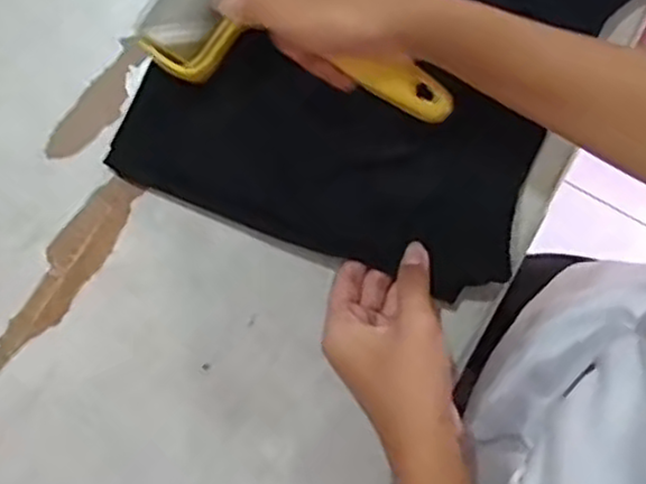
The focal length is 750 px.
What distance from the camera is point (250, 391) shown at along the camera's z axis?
0.437 meters

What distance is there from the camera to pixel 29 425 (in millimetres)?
443

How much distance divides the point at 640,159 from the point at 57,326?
12.94 inches

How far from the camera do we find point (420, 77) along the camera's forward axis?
1.273 ft

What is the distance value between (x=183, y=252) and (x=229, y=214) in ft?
0.115

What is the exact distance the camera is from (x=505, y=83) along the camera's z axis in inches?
13.97

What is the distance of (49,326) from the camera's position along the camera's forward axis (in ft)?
1.467

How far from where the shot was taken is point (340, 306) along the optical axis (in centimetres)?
41.3

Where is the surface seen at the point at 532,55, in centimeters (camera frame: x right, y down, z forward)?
(10.0, -8.9, 34.3)

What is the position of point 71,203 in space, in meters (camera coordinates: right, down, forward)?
(-0.148, -0.025, 0.449)

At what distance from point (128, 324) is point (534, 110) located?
255mm

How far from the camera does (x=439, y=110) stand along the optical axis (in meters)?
0.392

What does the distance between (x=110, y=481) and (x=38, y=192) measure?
6.58 inches

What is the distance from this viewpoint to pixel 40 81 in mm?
458

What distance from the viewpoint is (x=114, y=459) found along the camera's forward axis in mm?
441

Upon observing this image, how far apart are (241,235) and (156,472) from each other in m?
0.135

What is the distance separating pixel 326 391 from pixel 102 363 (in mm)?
127

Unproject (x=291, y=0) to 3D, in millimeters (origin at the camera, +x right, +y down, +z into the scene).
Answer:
(-16, -122, 362)
